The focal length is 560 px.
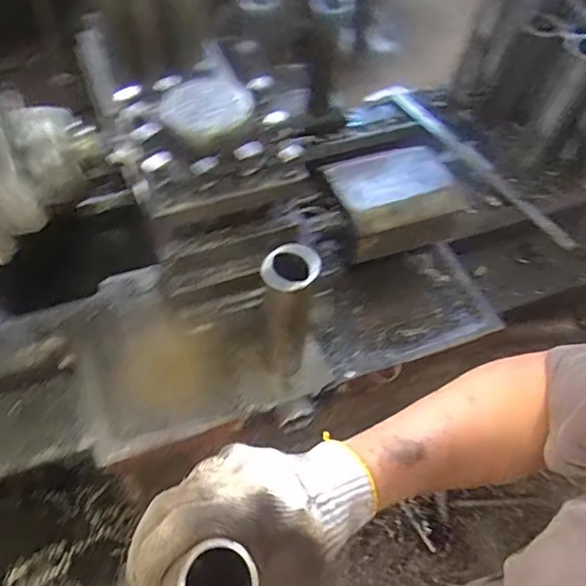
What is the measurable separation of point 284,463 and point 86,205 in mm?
547

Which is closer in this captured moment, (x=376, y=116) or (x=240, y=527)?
(x=240, y=527)

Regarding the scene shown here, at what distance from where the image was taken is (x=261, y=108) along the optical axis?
563 millimetres

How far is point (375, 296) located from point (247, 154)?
0.247 m

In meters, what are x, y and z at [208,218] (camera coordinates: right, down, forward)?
(-0.085, -0.074, 0.558)

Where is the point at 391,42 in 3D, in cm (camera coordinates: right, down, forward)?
(37.3, -96.0, 221.1)

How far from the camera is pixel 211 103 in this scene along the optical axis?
52.2 centimetres

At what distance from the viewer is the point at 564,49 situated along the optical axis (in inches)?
30.50

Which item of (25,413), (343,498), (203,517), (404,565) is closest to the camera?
(203,517)

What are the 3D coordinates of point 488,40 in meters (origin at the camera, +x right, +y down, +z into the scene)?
(0.268, -0.347, 0.803)

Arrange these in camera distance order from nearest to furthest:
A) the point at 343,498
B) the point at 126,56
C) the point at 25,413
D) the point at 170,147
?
the point at 343,498, the point at 170,147, the point at 25,413, the point at 126,56

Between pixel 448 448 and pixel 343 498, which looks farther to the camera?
pixel 448 448

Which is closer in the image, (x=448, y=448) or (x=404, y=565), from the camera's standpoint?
(x=448, y=448)

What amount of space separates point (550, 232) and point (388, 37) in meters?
1.713

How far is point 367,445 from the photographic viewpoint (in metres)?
0.385

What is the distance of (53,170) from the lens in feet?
1.877

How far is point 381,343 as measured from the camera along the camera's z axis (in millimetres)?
644

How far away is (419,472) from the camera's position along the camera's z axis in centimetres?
37.8

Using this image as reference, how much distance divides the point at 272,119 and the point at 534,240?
0.484 metres

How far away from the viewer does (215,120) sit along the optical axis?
0.512 metres

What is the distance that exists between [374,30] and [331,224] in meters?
1.900

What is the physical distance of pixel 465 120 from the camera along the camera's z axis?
908 mm

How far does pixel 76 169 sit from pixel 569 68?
668mm
